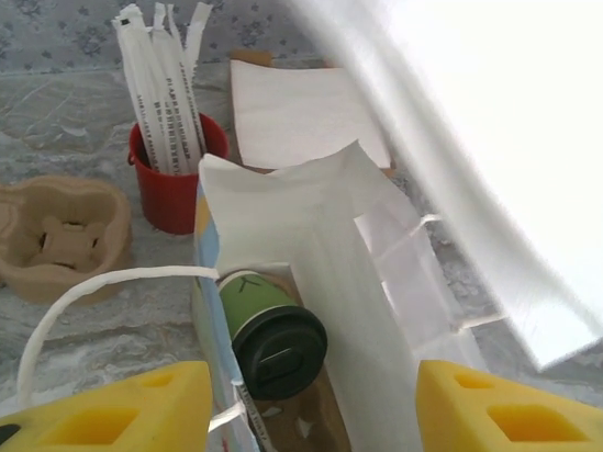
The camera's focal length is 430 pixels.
A string stretched from the point at [59, 26] to the point at [545, 214] would measure 25.2 inches.
The depth at the point at [244, 120] is 22.7 inches.
The distance separating the point at [183, 256] and the point at [244, 120] is roughly 7.9 inches.
